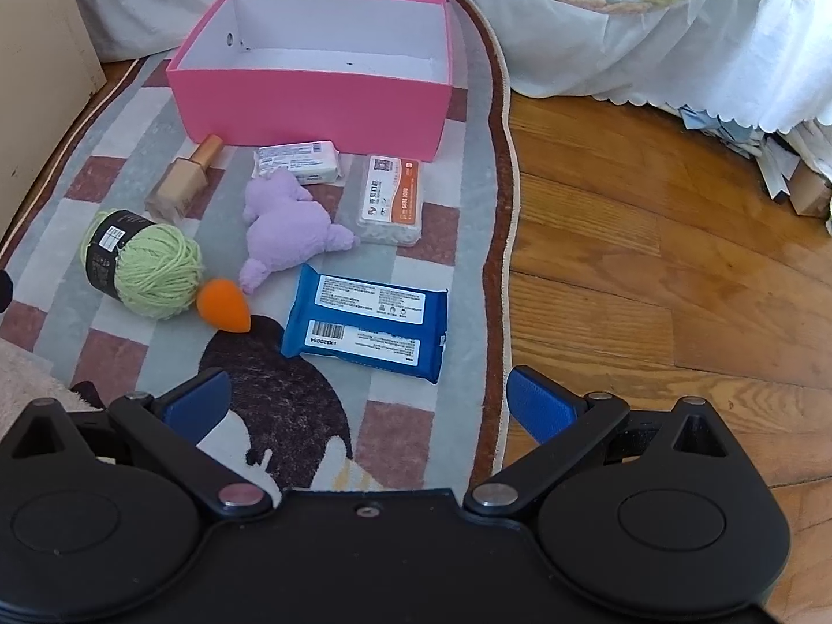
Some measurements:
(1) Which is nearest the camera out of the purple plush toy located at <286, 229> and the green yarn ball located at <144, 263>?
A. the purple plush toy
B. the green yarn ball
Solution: B
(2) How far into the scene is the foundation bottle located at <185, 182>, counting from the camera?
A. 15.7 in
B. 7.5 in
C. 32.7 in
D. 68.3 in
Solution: A
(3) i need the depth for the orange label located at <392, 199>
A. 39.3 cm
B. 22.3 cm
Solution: A
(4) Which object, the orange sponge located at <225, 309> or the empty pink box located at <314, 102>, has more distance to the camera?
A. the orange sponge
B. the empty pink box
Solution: B
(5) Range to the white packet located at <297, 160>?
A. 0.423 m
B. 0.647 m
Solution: A
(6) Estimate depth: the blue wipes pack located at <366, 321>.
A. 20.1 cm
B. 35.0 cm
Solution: B
